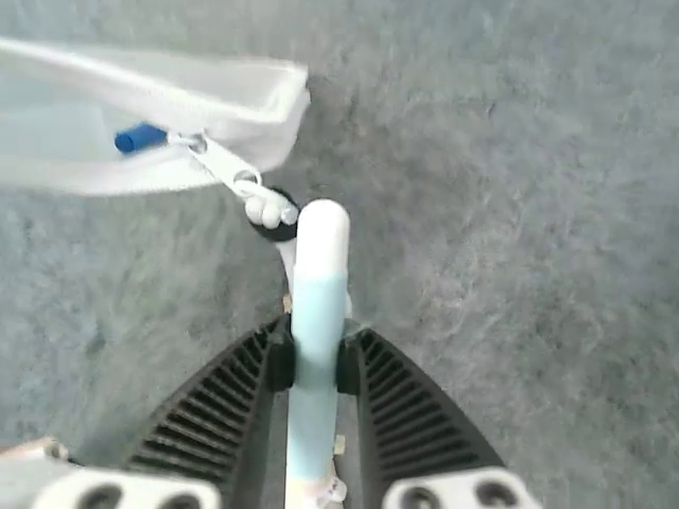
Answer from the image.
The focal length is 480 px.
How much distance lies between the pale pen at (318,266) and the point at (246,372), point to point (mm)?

Roughly 32 millimetres

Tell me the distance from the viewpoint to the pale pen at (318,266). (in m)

Roughly 0.124 metres

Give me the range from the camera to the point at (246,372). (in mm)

Roughly 111 millimetres

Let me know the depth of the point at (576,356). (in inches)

Roughly 11.1 inches

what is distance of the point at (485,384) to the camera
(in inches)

Roughly 11.2 inches

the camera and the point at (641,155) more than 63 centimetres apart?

No

